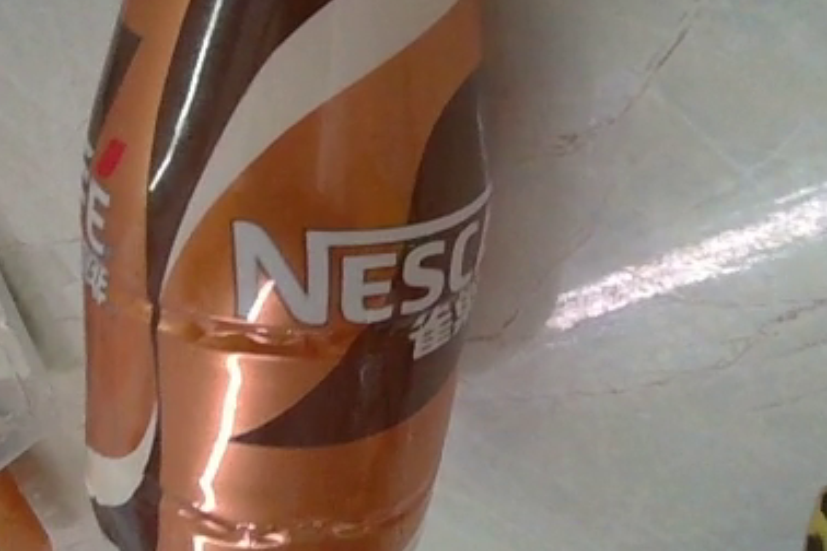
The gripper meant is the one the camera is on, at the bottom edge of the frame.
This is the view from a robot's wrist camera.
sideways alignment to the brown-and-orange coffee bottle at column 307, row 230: 0.008 meters left.
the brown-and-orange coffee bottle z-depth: 0.101 meters.
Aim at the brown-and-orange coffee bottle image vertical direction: Up.
